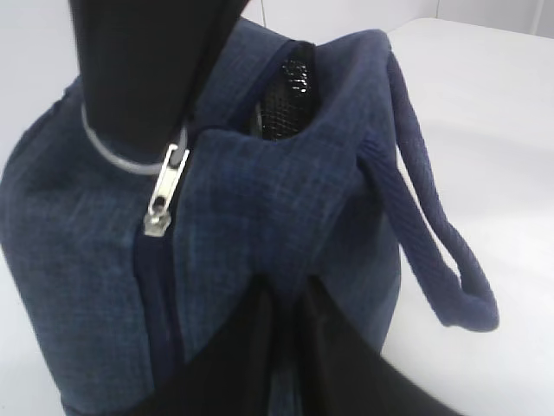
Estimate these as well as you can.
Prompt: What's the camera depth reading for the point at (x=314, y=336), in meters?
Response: Approximately 0.084 m

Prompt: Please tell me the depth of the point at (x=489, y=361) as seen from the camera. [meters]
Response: Approximately 0.281 m

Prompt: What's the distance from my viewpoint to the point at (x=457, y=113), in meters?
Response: Approximately 0.518 m

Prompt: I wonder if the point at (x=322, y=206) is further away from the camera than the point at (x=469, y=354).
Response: Nope

